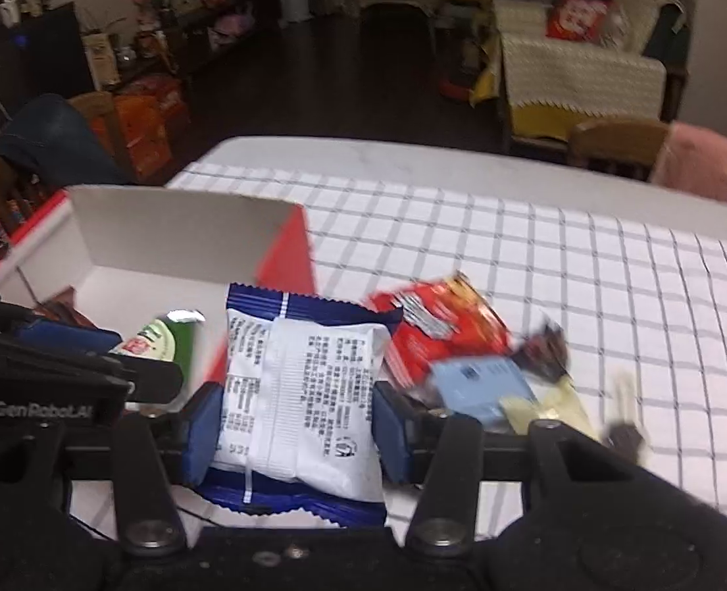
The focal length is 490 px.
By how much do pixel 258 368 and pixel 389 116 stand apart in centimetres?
250.3

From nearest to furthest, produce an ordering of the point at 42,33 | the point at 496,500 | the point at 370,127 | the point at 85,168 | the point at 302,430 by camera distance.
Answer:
1. the point at 302,430
2. the point at 496,500
3. the point at 85,168
4. the point at 42,33
5. the point at 370,127

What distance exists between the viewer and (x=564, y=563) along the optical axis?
5.0 cm

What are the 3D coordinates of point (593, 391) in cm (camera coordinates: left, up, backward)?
(-20.0, -8.3, -38.5)

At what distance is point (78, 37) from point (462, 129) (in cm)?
198.4

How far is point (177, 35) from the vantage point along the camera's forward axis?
8.840 ft

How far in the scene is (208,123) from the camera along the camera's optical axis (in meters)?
2.520

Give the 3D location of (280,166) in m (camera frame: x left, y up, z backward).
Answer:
(0.114, 0.181, -0.665)

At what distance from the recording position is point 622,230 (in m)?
0.540

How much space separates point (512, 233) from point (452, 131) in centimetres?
193.3

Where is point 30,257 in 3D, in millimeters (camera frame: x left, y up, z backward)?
(332, 36, -410)

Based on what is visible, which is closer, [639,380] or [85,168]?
[639,380]

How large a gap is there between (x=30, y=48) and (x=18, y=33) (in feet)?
0.345

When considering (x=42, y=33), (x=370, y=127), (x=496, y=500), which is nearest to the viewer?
(x=496, y=500)

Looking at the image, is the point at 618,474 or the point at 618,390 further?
the point at 618,390

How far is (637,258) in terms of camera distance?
50.3cm

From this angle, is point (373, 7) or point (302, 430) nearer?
point (302, 430)

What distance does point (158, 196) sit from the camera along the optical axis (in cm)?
43.2

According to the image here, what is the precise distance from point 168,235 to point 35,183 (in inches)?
25.61

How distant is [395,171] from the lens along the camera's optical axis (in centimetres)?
64.2

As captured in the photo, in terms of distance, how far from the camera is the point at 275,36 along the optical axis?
3.834 metres

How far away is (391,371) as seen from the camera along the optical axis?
1.294ft

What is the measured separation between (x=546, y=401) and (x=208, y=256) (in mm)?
337
